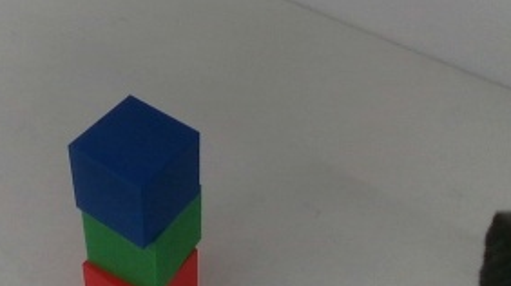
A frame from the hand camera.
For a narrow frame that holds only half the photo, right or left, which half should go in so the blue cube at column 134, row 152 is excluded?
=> Right
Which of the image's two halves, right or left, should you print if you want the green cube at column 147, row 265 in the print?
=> Left
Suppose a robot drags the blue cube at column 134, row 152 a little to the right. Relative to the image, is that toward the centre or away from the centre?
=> Toward the centre
